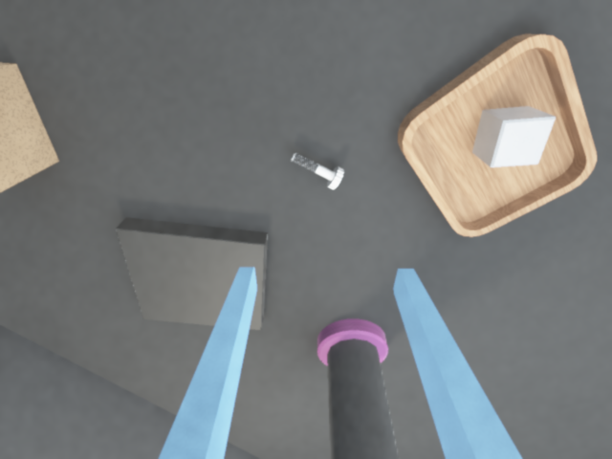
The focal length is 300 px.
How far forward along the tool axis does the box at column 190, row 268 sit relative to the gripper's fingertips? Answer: 121 mm
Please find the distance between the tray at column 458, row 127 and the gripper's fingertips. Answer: 175 mm
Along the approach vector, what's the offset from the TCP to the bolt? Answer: 124 mm
